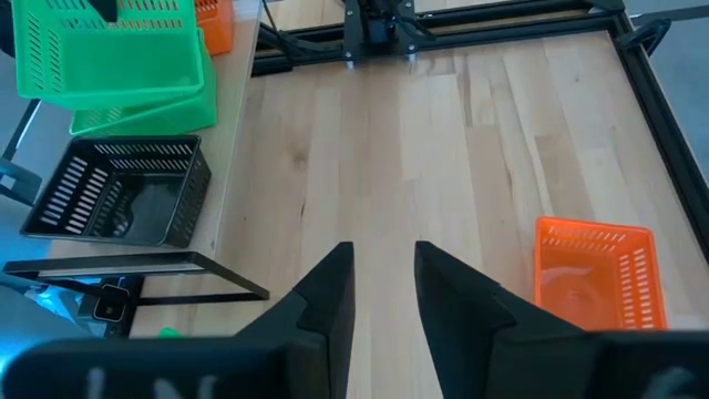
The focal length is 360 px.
Relative to the gripper, the black basket @ (124, 193) is on the left.
Looking down the gripper's axis, the fingertips are behind the orange basket @ (596, 273) by 26.2cm.
Looking through the wrist camera, the vertical separation between the gripper's forward line and the orange basket @ (596, 273) is 17.3cm down.
